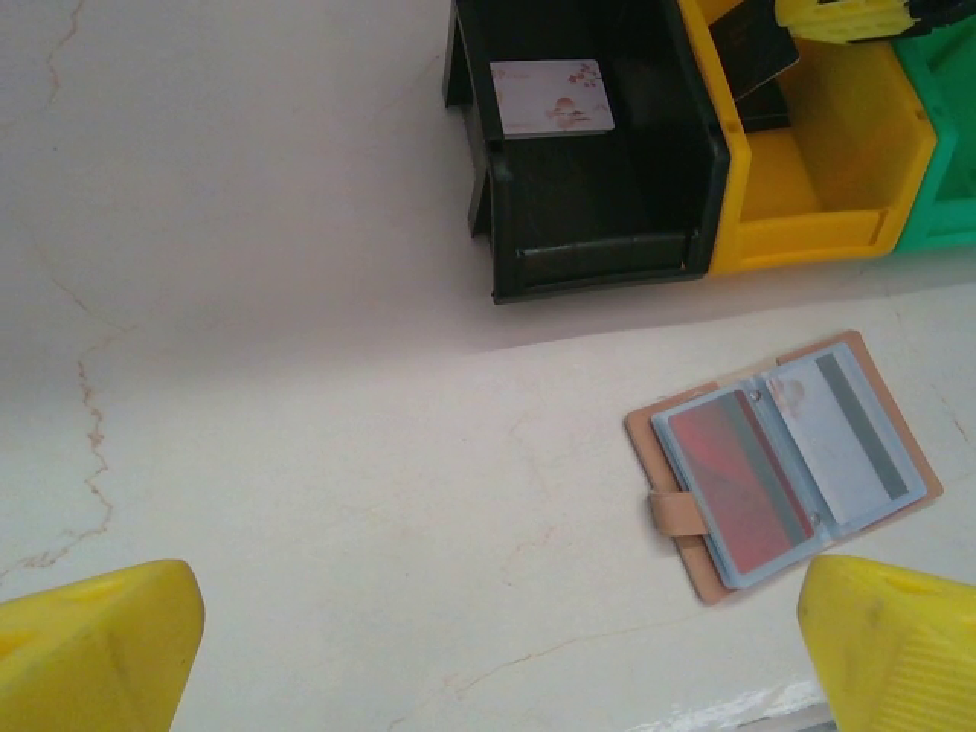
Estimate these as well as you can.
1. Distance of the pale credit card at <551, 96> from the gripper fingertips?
Around 13.6 inches to the pale credit card at <551, 96>.
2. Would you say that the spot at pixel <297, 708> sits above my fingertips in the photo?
No.
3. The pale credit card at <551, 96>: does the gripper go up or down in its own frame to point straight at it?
To aim directly at the pale credit card at <551, 96>, the end effector must shift, in its own frame, up.
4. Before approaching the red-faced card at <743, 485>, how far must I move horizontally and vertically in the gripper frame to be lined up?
The alignment correction needed for the red-faced card at <743, 485> in the gripper frame is 5.1 inches right and 4.7 inches down.
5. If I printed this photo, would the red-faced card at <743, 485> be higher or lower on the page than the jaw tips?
The red-faced card at <743, 485> is higher in the photo.
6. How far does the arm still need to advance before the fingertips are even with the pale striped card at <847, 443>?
Around 8.3 inches forward.
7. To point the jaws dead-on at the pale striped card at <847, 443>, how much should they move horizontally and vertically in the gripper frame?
The sideways and vertical offset from the gripper's axis to the pale striped card at <847, 443> is 7.7 inches right and 4.3 inches down.
